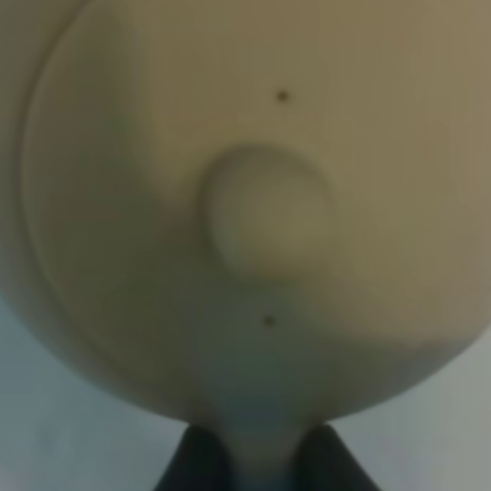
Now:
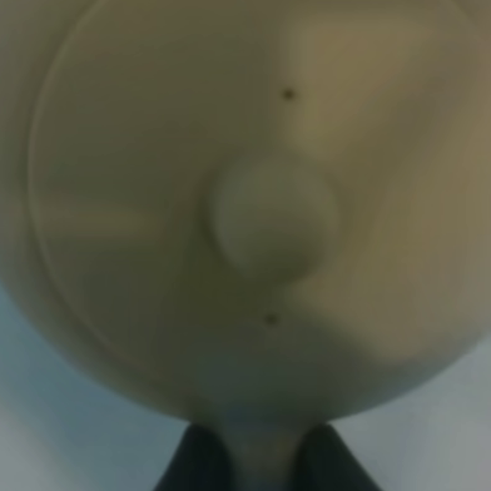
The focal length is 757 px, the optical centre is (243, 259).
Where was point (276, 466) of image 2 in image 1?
moved
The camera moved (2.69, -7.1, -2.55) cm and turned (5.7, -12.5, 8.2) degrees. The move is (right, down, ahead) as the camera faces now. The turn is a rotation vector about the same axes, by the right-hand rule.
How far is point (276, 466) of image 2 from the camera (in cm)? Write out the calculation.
Same point in image 1: it moved, so can't triangulate
Estimated depth ≈ 10.9 cm
